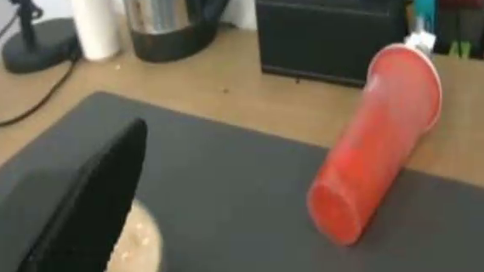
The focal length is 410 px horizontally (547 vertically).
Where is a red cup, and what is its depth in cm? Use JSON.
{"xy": [401, 104], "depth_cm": 43.0}
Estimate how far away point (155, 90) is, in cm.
65.0
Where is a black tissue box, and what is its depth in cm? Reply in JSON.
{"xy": [316, 35], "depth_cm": 58.8}
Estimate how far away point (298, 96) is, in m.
0.60
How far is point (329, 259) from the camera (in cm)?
39.0
